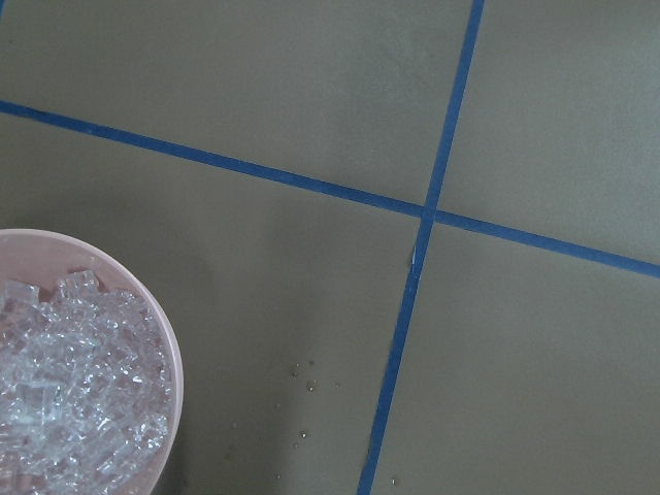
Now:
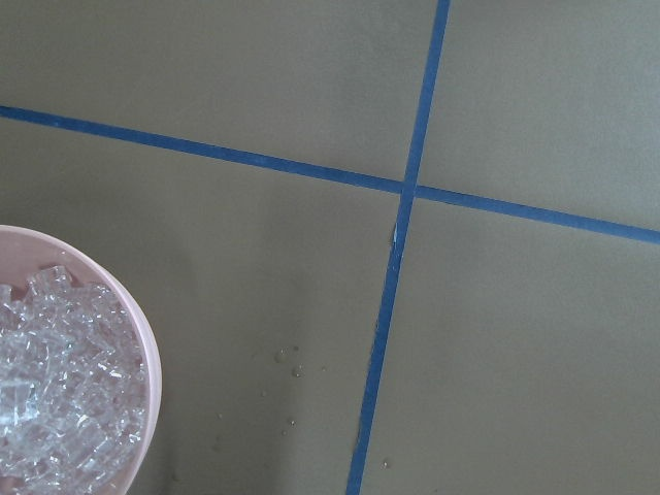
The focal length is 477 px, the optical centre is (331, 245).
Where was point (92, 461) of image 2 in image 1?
[111, 464]
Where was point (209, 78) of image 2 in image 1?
[241, 95]
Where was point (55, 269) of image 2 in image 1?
[84, 274]
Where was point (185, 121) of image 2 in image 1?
[215, 135]
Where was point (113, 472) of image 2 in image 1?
[130, 476]
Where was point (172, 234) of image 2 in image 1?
[197, 245]
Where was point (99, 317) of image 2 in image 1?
[124, 322]
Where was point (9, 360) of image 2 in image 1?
[36, 361]
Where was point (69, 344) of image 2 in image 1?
[95, 348]
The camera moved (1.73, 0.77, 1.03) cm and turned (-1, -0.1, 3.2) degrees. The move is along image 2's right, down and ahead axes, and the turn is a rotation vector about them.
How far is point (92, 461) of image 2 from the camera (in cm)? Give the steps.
Match in image 1: (111, 464)
Lens distortion: small
Corrected for the turn = (111, 464) rotated by (1, 0.1, -3.2) degrees = (126, 466)
Shift in x = 126 - 92 = 34 px
Pixels from centre = 126 - 331 = -205 px
Depth = (focal length · move right - pixels from centre · move ahead) / shift = (477 · 1.73 - (-205) · 1.03) / 34 = (825.21 - (-211.15)) / 34 = 1036.36 / 34 = 30.5 cm
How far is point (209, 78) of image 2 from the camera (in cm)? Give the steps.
Match in image 1: (241, 95)
Lens distortion: small
Corrected for the turn = (241, 95) rotated by (1, 0.1, -3.2) degrees = (233, 91)
Shift in x = 233 - 209 = 24 px
Pixels from centre = 233 - 331 = -98 px
Depth = (focal length · move right - pixels from centre · move ahead) / shift = (477 · 1.73 - (-98) · 1.03) / 24 = (825.21 - (-100.94)) / 24 = 926.15 / 24 = 38.6 cm
